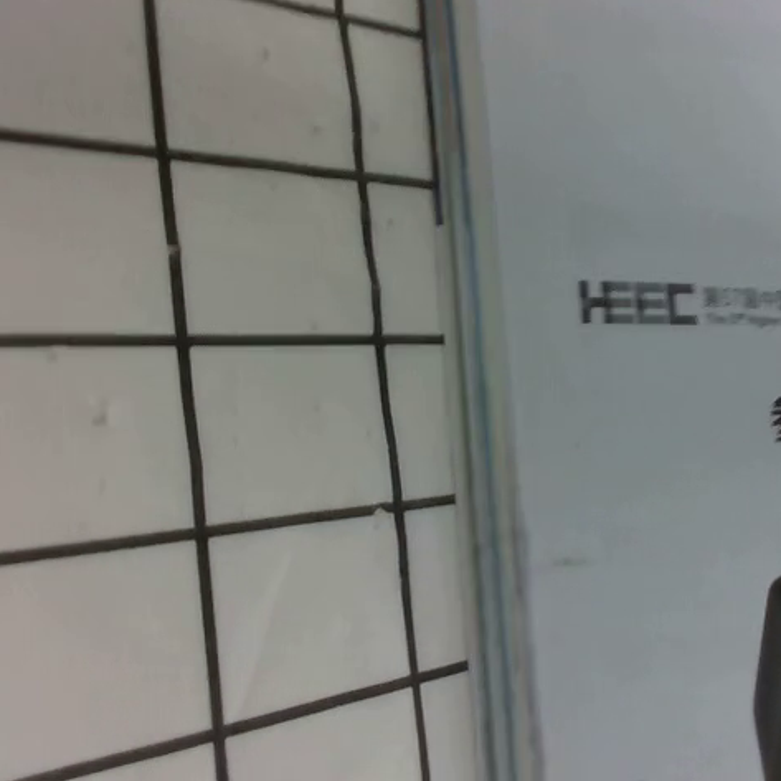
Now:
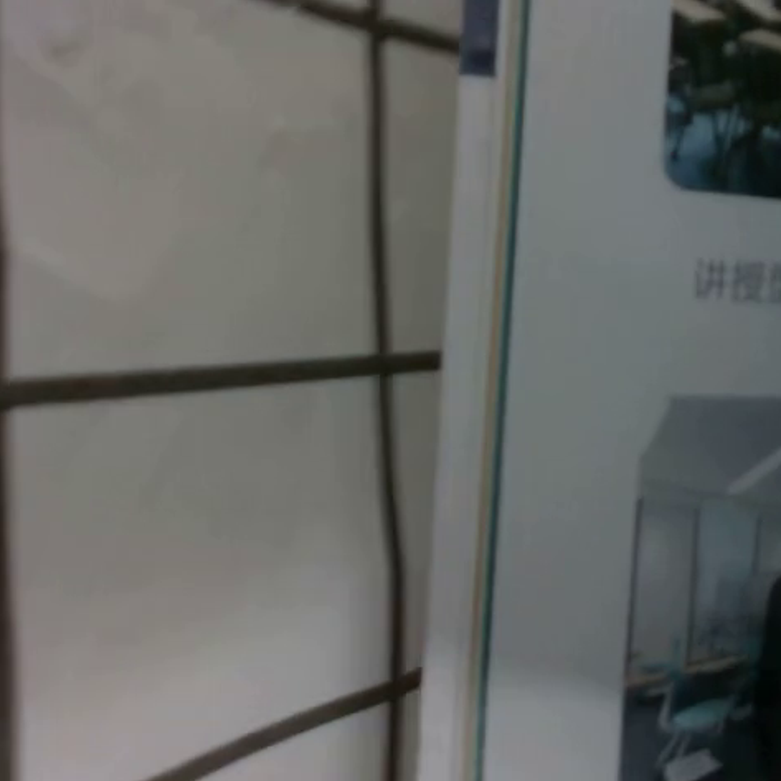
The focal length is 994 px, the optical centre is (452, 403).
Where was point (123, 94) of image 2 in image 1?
[433, 251]
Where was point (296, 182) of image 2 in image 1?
[511, 284]
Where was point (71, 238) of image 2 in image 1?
[415, 315]
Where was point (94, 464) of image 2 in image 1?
[428, 414]
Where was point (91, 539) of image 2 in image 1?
[428, 447]
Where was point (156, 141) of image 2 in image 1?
[447, 270]
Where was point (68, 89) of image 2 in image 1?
[412, 252]
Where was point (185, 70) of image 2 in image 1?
[459, 237]
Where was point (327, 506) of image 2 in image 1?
[535, 447]
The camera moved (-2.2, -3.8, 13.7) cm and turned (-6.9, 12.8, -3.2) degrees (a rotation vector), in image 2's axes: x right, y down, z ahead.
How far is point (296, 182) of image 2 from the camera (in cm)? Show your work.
In image 1: (511, 284)
Lens distortion: small
Corrected for the turn = (511, 284) rotated by (6.9, -12.8, 3.2) degrees = (296, 155)
Shift in y = 155 − 182 = -27 px
Pixels from centre = 155 − 403 = -248 px
Depth = (focal length × move down − pixels from centre × move ahead) ÷ shift = (994 × (-3.8) − (-248) × 13.7) ÷ (-27) = (-3777.2 − (-3397.6)) ÷ (-27) = -379.6 ÷ (-27) = 14.1 cm
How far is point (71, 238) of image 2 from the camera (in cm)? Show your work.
In image 1: (415, 315)
Lens distortion: small
Corrected for the turn = (415, 315) rotated by (6.9, -12.8, 3.2) degrees = (193, 178)
Shift in x = 193 − 71 = 122 px
Pixels from centre = 193 − 452 = -259 px
Depth = (focal length × move right − pixels from centre × move ahead) ÷ shift = (994 × (-2.2) − (-259) × 13.7) ÷ 122 = (-2186.8 − (-3548.3)) ÷ 122 = 1361.5 ÷ 122 = 11.2 cm
